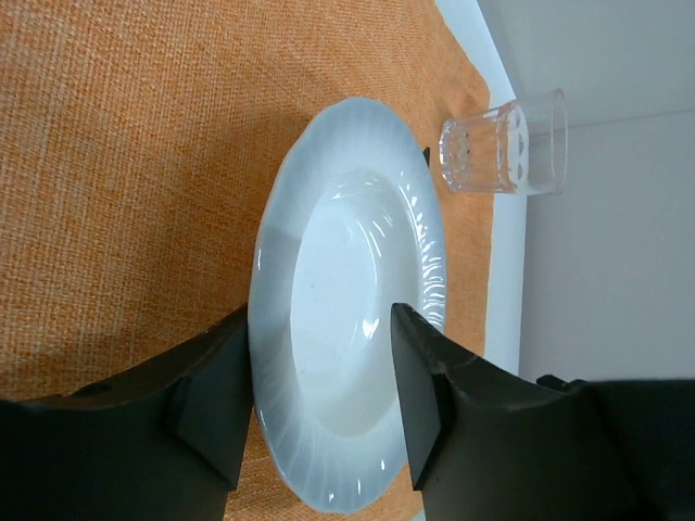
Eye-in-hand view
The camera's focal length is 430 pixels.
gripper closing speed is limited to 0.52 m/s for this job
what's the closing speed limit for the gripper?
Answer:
0.52 m/s
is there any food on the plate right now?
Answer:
no, the plate is empty.
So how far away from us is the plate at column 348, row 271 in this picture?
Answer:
The depth is 22.3 centimetres.
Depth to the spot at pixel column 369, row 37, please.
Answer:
It's roughly 24.7 centimetres from the lens.
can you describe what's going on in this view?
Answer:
a white plate with a scalloped rim sits between two dark gripper fingers, above an orange woven cloth. a clear cup is off to the upper right, and there's a pale plain surface beyond it. the whole view looks tilted.
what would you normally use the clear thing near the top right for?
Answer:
it's normally used for holding a drink.
